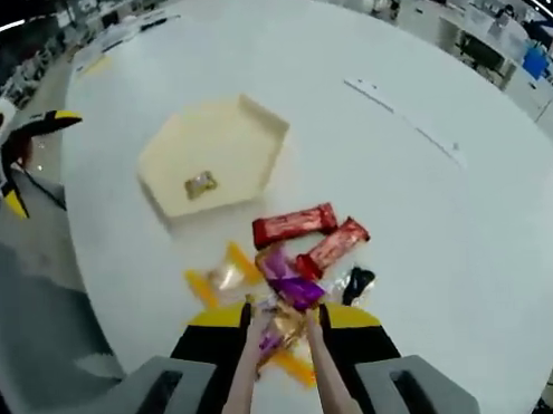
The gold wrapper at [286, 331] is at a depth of 20.3cm.
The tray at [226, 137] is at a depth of 34.2cm.
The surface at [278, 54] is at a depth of 49.2cm.
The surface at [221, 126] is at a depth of 35.6cm.
